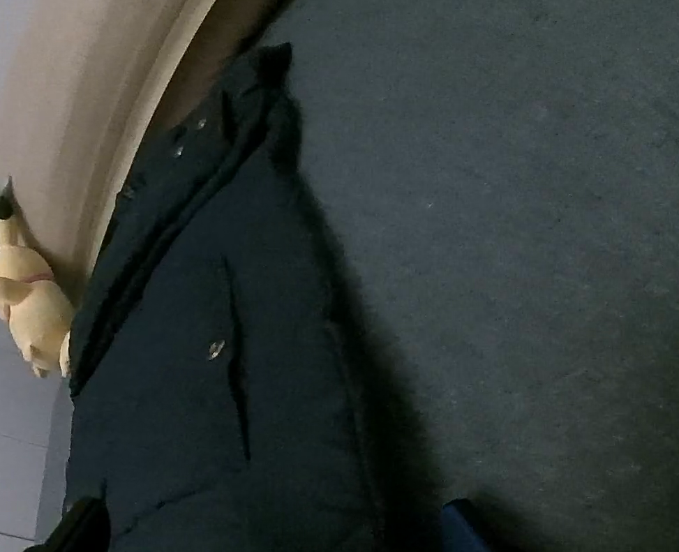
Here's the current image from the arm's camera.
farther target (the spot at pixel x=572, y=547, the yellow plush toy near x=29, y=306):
the yellow plush toy near x=29, y=306
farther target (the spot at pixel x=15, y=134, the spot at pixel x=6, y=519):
the spot at pixel x=6, y=519
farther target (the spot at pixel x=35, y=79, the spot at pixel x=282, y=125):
the spot at pixel x=35, y=79
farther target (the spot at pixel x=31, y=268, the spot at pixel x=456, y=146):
the spot at pixel x=31, y=268
